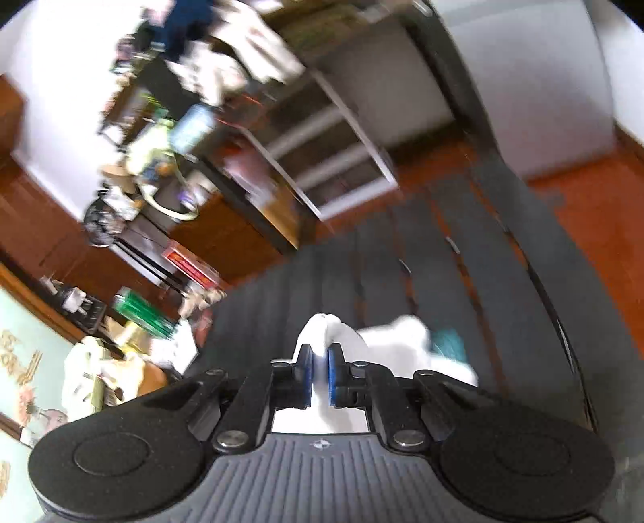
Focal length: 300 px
If I'm looking through this camera, how far away is the surface at (121, 77), in mm? Number only.
977
What's the depth to the surface at (331, 149), in mm? Number only.
1234
Need depth of the surface at (203, 230) from the camera. I need it in mm. Number only.
1421
how far away is the surface at (351, 202) from the camera in this shot
I need it in mm. Number only.
1423
